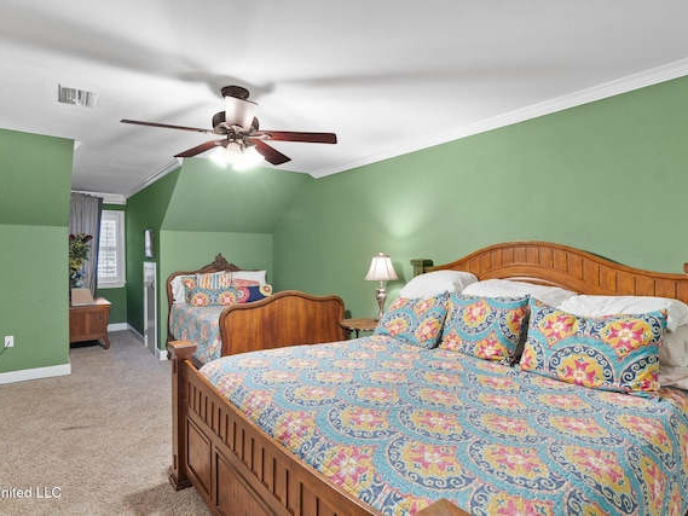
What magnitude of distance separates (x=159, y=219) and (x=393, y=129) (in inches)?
129

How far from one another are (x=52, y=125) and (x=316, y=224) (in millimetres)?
2763

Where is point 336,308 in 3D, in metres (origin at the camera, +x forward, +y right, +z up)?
(4.22, -0.07, -0.52)

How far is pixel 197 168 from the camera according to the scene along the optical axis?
449 centimetres

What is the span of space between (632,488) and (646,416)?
0.49 m

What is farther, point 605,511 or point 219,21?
point 219,21

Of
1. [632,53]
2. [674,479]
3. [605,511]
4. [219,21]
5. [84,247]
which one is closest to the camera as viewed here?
[605,511]

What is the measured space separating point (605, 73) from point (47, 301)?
5.19 meters

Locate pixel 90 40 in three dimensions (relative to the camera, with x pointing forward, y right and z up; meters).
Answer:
(1.96, -1.20, 1.03)

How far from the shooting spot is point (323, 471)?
1.30 meters

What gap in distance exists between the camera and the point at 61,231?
4.37m

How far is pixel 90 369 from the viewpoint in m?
4.55

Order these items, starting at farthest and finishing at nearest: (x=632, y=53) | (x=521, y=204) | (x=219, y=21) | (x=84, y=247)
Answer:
(x=84, y=247) → (x=521, y=204) → (x=632, y=53) → (x=219, y=21)

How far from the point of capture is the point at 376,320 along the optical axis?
3.81m

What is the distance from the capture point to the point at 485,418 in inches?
61.2

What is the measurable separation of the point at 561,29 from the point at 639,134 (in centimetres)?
95

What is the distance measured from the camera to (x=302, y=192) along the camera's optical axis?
5365 millimetres

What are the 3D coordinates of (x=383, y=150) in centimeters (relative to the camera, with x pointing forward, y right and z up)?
(404, 39, 104)

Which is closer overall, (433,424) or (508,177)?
(433,424)

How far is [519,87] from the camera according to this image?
101 inches

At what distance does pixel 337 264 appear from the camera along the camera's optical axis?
473 cm

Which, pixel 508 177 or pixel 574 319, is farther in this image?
pixel 508 177

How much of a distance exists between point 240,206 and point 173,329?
172cm
